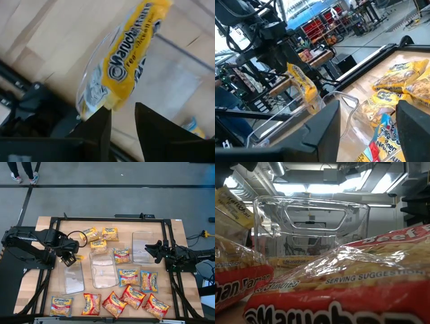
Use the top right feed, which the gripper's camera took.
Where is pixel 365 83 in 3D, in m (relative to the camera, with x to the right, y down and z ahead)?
(0.157, 0.007, 0.684)

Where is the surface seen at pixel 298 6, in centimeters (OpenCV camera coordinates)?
(-58.9, -186.9, 497.0)

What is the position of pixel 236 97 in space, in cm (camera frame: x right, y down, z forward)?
(-95.2, 18.3, 234.9)

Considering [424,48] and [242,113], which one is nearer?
[424,48]

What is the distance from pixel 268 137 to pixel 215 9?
1.620 feet

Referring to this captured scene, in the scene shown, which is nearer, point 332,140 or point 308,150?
point 308,150

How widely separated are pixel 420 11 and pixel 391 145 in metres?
4.831

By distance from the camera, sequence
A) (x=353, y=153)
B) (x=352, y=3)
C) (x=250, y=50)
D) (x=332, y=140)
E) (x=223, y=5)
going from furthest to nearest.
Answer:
(x=352, y=3)
(x=250, y=50)
(x=223, y=5)
(x=353, y=153)
(x=332, y=140)

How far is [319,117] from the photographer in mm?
84

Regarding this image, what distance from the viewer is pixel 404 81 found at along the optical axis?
1.461ft

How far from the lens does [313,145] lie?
0.203ft

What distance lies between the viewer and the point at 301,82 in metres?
0.521

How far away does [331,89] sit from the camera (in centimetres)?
77.7

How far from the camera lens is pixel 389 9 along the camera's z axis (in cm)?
484.8

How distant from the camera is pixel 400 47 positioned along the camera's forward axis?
2.399 ft

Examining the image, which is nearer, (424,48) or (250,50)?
(250,50)

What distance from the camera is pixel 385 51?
80.6 centimetres

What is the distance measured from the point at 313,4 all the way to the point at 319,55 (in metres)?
3.103

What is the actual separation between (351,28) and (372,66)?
4630 millimetres

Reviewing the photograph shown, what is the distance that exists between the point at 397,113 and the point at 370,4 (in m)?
5.314

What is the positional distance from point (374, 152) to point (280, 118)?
0.547m

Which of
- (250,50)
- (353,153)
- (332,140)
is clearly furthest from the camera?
(250,50)

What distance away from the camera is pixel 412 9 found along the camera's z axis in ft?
14.406
